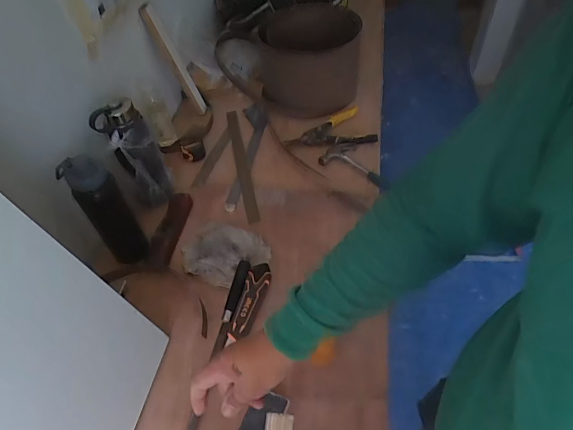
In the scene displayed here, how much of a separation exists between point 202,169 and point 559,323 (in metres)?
0.983

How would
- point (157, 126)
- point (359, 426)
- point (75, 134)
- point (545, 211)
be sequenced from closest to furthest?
point (545, 211), point (359, 426), point (75, 134), point (157, 126)

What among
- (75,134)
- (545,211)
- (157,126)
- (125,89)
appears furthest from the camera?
(157,126)

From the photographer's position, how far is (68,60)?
72.9cm

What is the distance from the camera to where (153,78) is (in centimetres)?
103.4

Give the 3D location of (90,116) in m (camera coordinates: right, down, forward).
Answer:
(-0.382, -0.192, 0.795)

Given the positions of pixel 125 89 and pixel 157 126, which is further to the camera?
pixel 157 126

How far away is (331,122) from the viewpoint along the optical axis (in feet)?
3.687

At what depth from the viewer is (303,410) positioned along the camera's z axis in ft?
2.153

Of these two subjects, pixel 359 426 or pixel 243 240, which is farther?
pixel 243 240

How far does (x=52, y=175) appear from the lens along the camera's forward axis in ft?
2.455

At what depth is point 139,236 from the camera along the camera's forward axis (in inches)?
33.46

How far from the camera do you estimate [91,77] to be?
797 mm

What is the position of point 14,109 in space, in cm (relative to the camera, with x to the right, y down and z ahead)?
(-46.9, -18.2, 70.3)

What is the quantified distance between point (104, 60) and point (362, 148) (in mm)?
645

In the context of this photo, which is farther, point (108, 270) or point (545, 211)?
point (108, 270)

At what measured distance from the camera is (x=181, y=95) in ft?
3.681

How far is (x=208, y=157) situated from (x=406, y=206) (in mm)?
891

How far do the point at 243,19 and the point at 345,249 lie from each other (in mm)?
1320

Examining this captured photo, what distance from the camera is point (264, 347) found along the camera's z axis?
46.2 centimetres

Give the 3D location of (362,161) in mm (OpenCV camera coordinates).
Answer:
(197, -140, 1059)

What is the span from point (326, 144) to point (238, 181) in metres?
0.249

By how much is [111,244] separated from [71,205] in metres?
0.108
